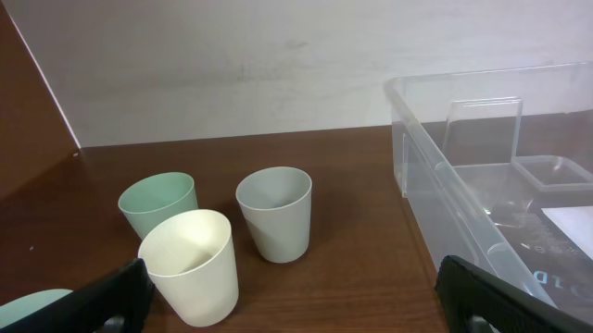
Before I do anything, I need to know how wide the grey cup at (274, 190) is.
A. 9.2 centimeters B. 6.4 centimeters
B
